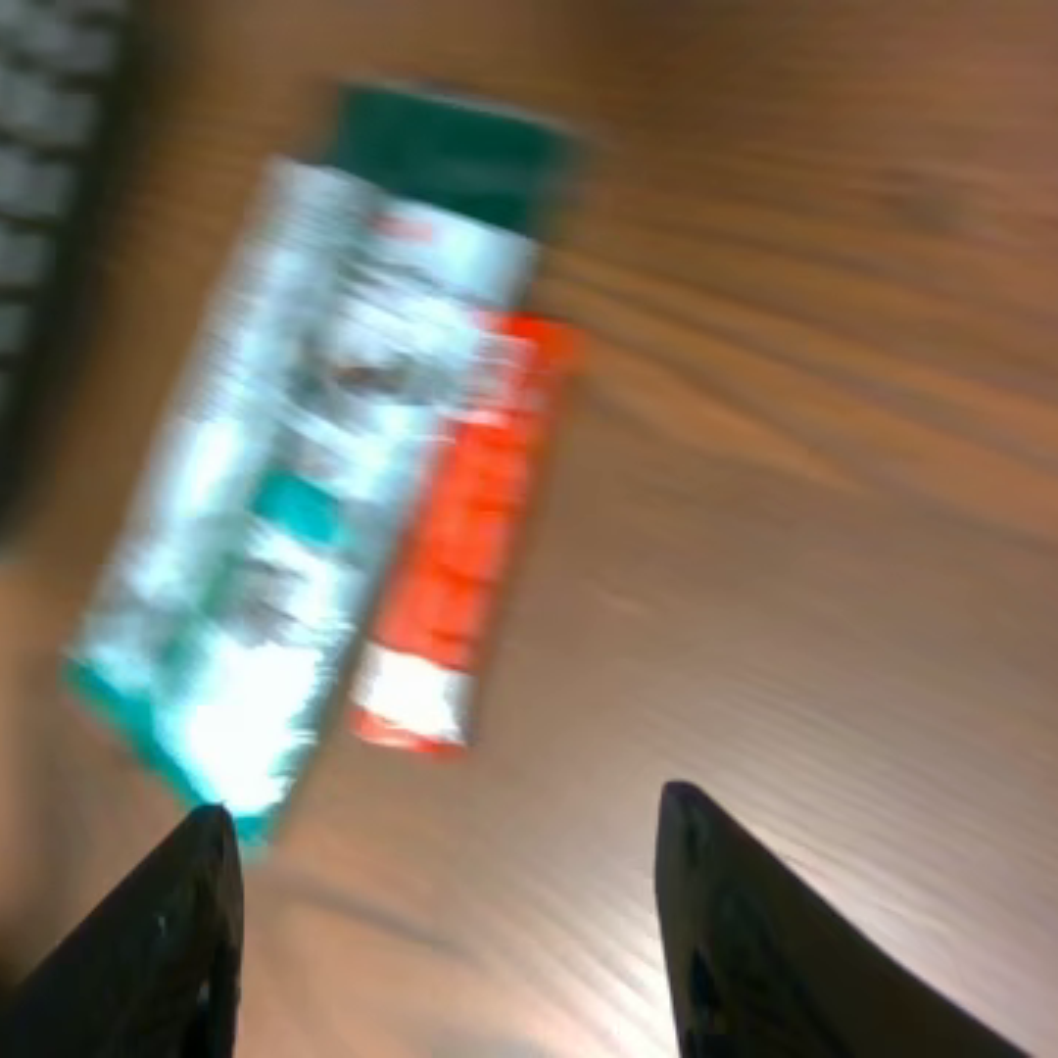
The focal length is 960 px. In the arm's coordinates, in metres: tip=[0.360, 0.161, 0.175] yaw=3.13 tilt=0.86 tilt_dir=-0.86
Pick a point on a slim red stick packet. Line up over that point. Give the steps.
Slim red stick packet: at (442, 592)
Going straight down, the gripper lands at: (883, 767)
Offset right in the picture ≈ -0.135 m
Offset up in the picture ≈ 0.053 m
Picture right, in the arm's axes = (cos(yaw), sin(yaw)) = (cos(3.13), sin(3.13)) = (-1.000, 0.012)
Picture up, in the arm's axes = (-sin(yaw), cos(yaw)) = (-0.012, -1.000)
Move = offset right × picture right + offset up × picture up = -0.135 × (-1.000, 0.012) + 0.053 × (-0.012, -1.000) = (0.134, -0.055) m
New position = tip + move = (0.360, 0.161) + (0.134, -0.055) = (0.494, 0.106) m
Distance to move = √(0.134² + (-0.055)²) = 0.145 m
Lined up before the move (within 0.02 m)? 0.145 ≥ 0.02, so no
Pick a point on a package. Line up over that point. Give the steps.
Package: at (218, 636)
Going straight down, the gripper lands at: (883, 767)
Offset right in the picture ≈ -0.248 m
Offset up in the picture ≈ 0.042 m
Picture right, in the arm's axes = (cos(yaw), sin(yaw)) = (cos(3.13), sin(3.13)) = (-1.000, 0.012)
Picture up, in the arm's axes = (-sin(yaw), cos(yaw)) = (-0.012, -1.000)
Move = offset right × picture right + offset up × picture up = -0.248 × (-1.000, 0.012) + 0.042 × (-0.012, -1.000) = (0.247, -0.045) m
New position = tip + move = (0.360, 0.161) + (0.247, -0.045) = (0.607, 0.116) m
Distance to move = √(0.247² + (-0.045)²) = 0.251 m
Lined up before the move (within 0.02 m)? 0.251 ≥ 0.02, so no
